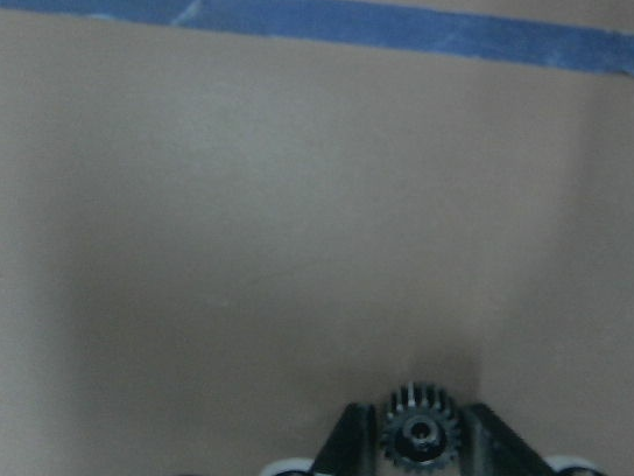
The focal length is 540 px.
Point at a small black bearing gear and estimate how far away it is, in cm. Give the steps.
Location: (421, 436)
Endpoints: (420, 383), (420, 471)
Size in the image = 471 − 383 = 88 px
Physical size ≈ 2.3 cm
Distance from the camera = focal length × physical size / size in the image = 540 × 2.3 / 88 = 14.1 cm
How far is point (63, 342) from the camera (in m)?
0.149
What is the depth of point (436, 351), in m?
0.147
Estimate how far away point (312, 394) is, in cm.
15.0
